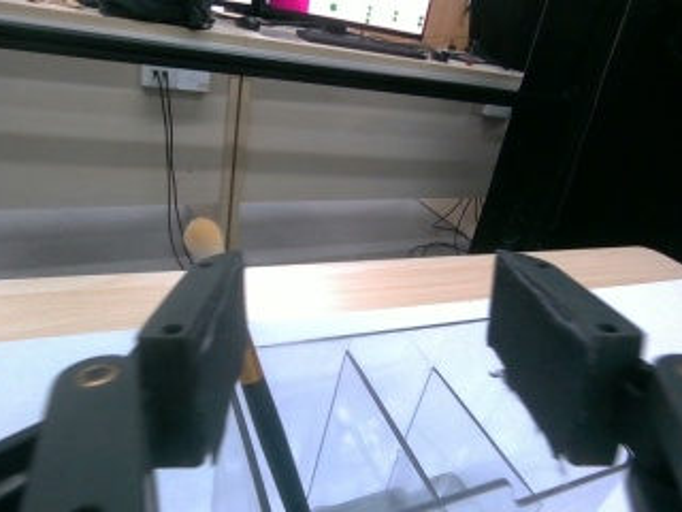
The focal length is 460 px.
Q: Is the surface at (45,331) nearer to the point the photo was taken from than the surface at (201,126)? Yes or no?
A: yes
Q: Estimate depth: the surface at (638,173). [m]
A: 1.31
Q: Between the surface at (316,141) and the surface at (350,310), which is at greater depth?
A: surface at (316,141)
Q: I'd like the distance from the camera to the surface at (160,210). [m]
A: 1.52
